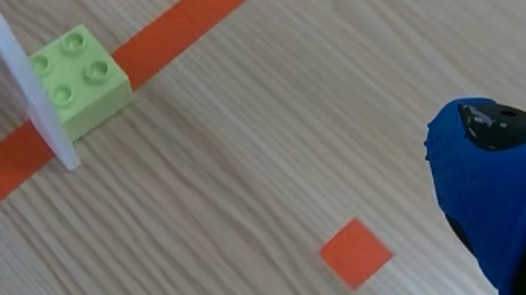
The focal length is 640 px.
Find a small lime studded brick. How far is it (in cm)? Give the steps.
Position in the image: (81, 78)
Endpoints: (54, 41), (107, 119)
Size in the image = sqrt((107 - 54)**2 + (119 - 41)**2) = 94 px
Physical size ~ 3.6 cm
Depth = focal length * physical size / size in the image = 640 * 3.6 / 94 = 24.5 cm
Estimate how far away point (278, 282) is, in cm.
22.3
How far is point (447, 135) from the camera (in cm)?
10.0
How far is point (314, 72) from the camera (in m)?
0.256
